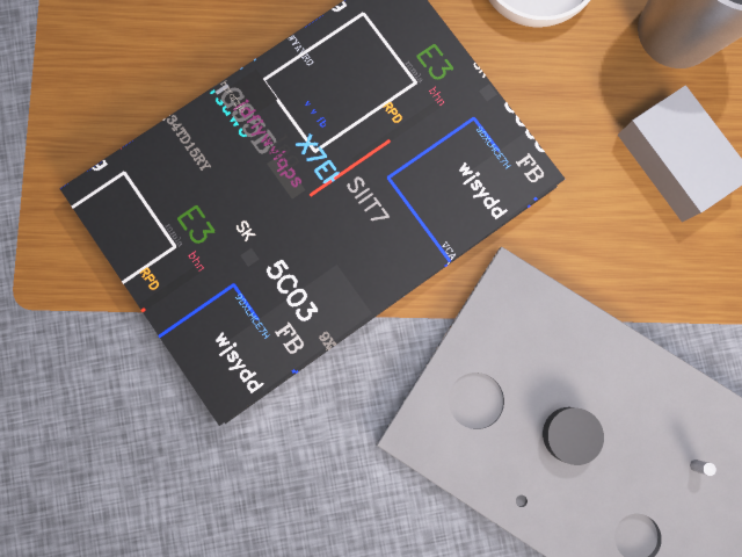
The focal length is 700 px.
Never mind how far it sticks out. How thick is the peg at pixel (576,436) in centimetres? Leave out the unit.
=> 3.1
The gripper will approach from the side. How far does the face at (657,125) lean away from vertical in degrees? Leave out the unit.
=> 90
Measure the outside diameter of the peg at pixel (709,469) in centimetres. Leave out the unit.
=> 0.7
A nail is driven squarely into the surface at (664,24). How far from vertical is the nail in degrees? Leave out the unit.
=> 83
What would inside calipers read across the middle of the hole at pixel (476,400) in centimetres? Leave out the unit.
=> 3.2
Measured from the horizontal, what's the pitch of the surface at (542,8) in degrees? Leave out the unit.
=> 0
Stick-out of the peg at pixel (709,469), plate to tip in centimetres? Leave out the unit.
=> 1.6
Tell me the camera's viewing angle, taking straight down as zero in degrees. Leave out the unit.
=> 8
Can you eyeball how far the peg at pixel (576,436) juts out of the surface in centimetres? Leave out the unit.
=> 1.2
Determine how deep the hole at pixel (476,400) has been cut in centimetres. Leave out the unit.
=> 0.3
